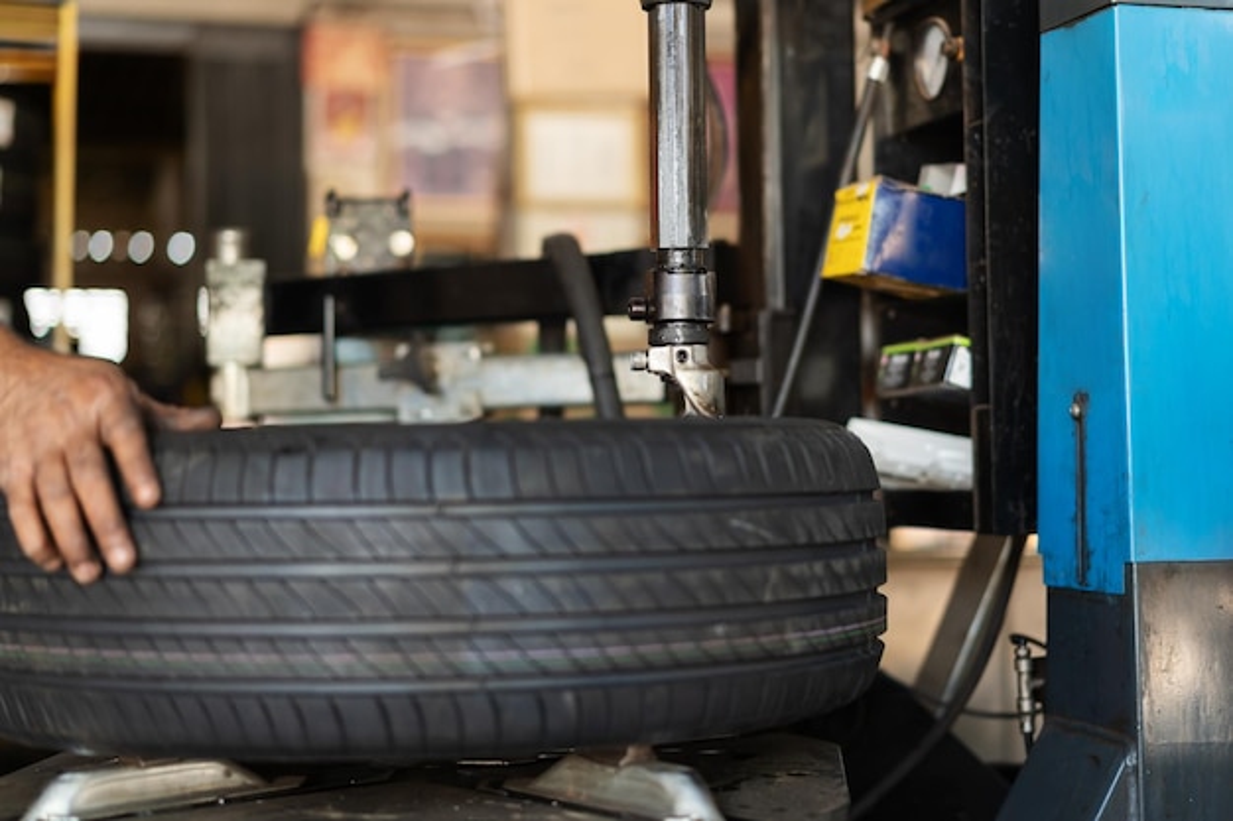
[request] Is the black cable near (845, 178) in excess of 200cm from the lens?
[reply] yes
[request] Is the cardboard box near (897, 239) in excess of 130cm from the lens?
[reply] yes
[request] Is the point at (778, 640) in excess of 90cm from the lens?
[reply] yes
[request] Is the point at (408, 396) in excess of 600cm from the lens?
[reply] no
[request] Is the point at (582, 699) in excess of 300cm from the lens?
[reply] no
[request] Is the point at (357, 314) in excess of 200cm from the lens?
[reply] yes
